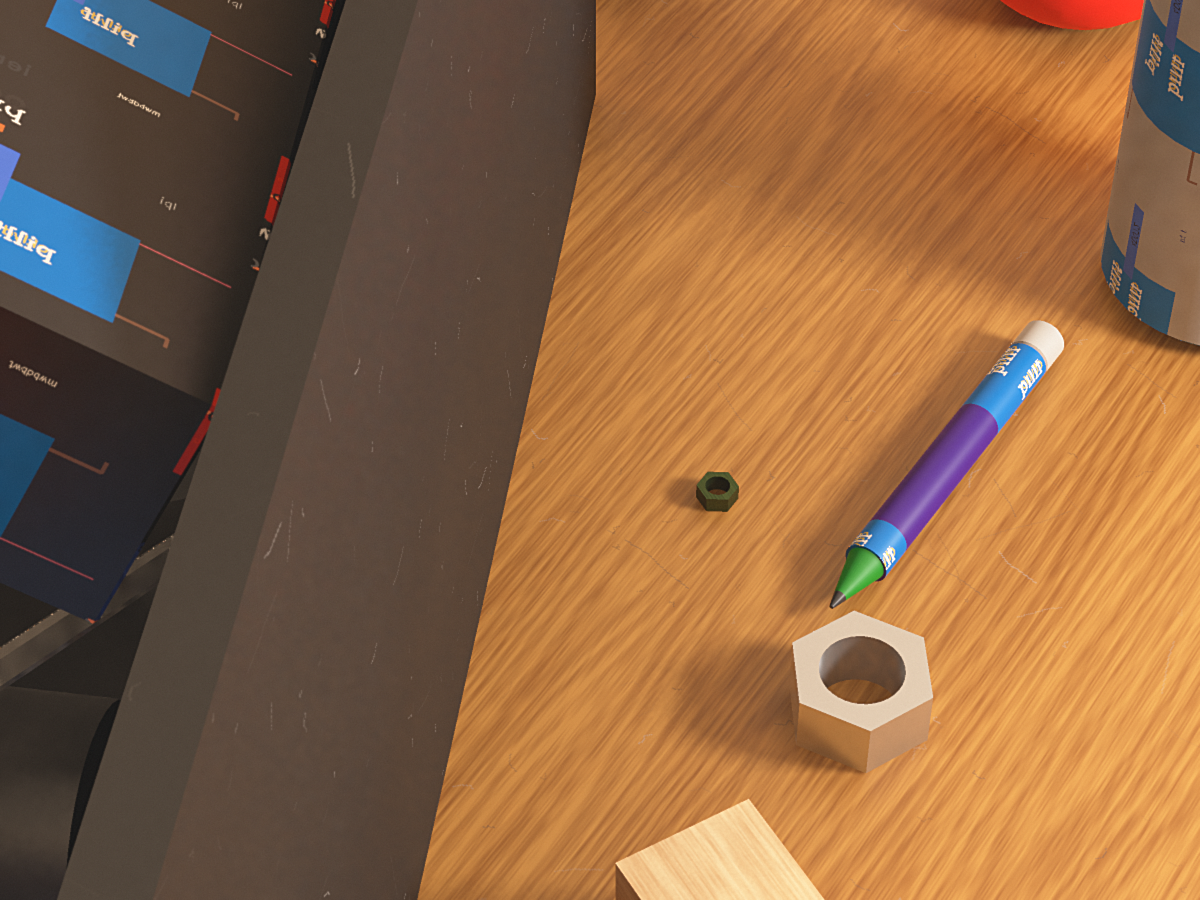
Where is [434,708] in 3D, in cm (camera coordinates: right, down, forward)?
(-3.8, 6.0, 67.8)

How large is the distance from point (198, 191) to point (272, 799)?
0.120m

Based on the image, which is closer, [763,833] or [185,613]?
[185,613]

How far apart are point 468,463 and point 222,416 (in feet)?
0.686

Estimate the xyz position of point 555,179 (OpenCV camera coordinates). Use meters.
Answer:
(-0.012, -0.074, 0.801)

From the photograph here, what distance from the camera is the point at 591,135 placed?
0.865 metres

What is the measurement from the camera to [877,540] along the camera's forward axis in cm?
74.2

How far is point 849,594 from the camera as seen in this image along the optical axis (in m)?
0.737

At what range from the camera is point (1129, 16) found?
2.864ft

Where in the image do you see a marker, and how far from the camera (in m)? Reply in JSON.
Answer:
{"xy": [948, 459], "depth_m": 0.761}

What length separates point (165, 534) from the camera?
68.8 cm

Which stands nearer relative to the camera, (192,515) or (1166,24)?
(192,515)

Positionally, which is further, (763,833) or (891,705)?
(891,705)

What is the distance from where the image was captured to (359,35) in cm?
55.2

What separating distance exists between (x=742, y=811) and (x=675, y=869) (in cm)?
2.2

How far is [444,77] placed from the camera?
0.599m

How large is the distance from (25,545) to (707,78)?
1.327 feet

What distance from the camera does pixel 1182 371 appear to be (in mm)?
799
